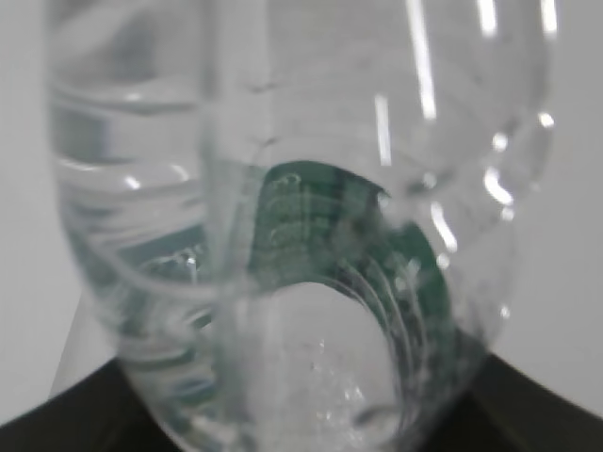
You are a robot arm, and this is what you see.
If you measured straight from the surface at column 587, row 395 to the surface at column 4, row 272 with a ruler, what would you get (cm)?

45.8

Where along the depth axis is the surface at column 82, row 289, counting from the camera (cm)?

49.4

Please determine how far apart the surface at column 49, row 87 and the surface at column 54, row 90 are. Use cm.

0.6

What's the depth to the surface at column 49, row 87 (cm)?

43.5

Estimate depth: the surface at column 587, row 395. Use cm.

33.7

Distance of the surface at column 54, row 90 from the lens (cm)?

43.4

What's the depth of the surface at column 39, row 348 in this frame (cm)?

42.8

